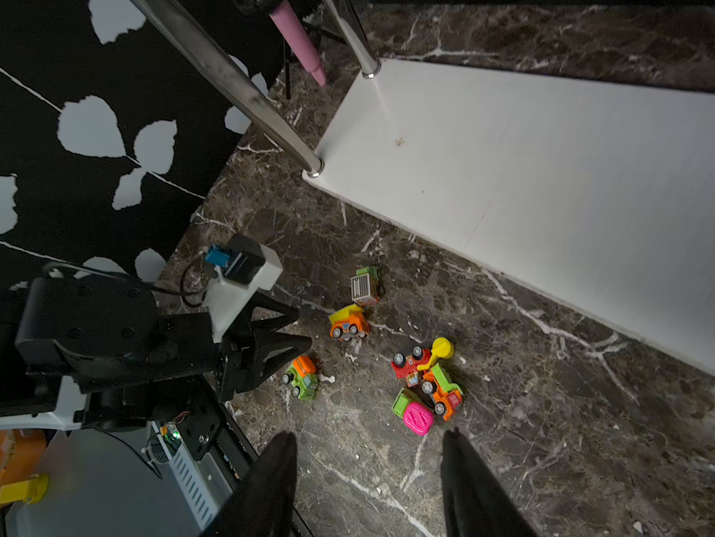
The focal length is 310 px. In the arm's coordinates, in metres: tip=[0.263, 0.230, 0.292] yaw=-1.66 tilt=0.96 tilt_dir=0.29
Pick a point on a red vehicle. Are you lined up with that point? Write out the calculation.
Red vehicle: pixel (404, 364)
Going straight down, the gripper lands at: (491, 419)
Offset right in the image ≈ -0.082 m
Offset up in the image ≈ 0.051 m
Image right, in the arm's axes = (cos(yaw), sin(yaw)) = (cos(-1.66), sin(-1.66)) = (-0.089, -0.996)
Image up, in the arm's axes = (-sin(yaw), cos(yaw)) = (0.996, -0.089)
Move = offset right * image right + offset up * image up = -0.082 * (-0.089, -0.996) + 0.051 * (0.996, -0.089) = (0.058, 0.077) m
Target = tip + move = (0.263, 0.230) + (0.058, 0.077) = (0.321, 0.307) m
Length of the move = sqrt(0.058^2 + 0.077^2) = 0.096 m
Lined up (within 0.02 m)? 0.096 >= 0.02, so no
